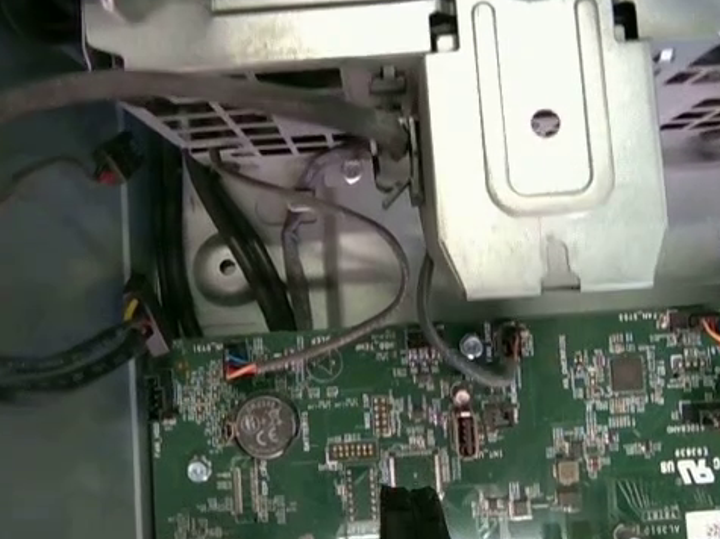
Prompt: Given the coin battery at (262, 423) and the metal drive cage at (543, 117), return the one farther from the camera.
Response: the coin battery

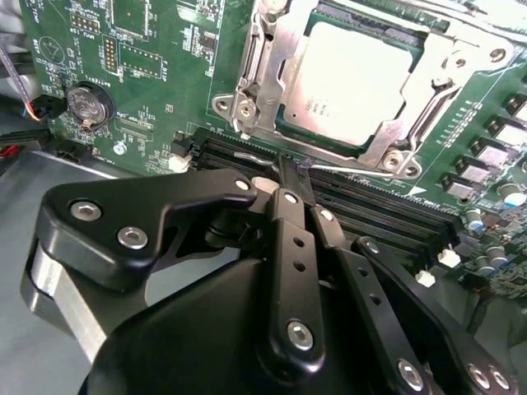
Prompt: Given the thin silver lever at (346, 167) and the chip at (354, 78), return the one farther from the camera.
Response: the thin silver lever

